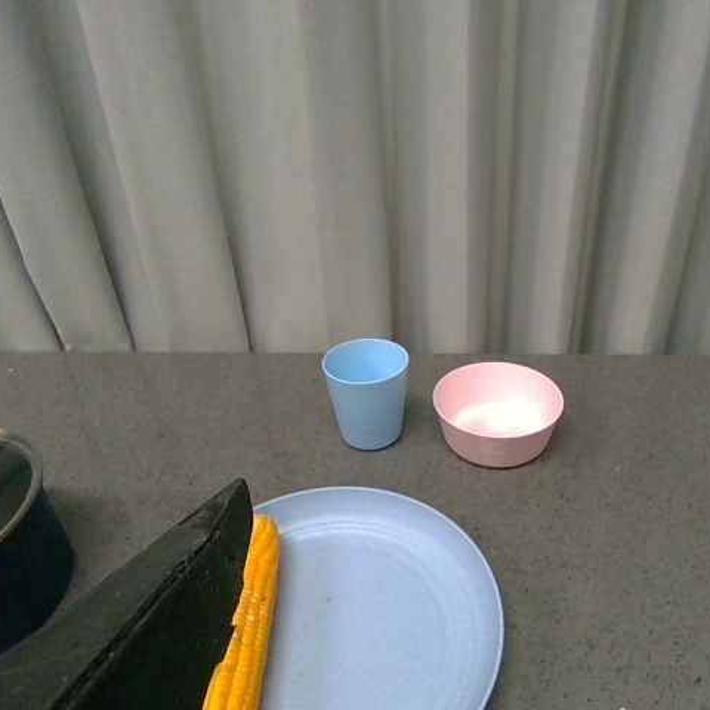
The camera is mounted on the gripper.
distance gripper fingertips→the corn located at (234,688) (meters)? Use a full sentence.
The distance from the fingertips to the corn located at (234,688) is 0.285 meters.
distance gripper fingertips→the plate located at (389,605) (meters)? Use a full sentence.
The distance from the fingertips to the plate located at (389,605) is 0.332 meters.
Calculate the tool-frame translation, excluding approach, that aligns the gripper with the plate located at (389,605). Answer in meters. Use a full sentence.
The in-plane displacement from the gripper axis to the plate located at (389,605) amounts to 0.039 meters left and 0.272 meters down.
